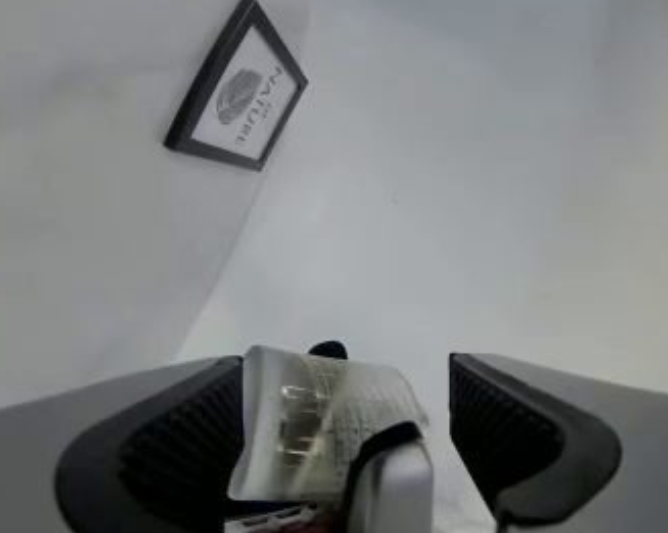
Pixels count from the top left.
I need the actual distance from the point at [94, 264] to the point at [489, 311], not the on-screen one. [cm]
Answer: 76.2 centimetres
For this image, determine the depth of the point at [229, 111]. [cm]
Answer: Around 47.9 centimetres.
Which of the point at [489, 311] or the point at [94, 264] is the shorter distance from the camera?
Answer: Looks like the point at [94, 264].
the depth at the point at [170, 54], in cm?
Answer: It's 38.6 centimetres away.
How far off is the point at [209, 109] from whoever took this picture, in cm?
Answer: 45.5 centimetres from the camera.
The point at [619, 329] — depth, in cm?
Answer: About 59.2 centimetres from the camera.
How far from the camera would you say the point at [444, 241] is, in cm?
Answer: I'd say 66.9 centimetres.
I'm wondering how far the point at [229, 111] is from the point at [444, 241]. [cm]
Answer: 52.0 centimetres or so.
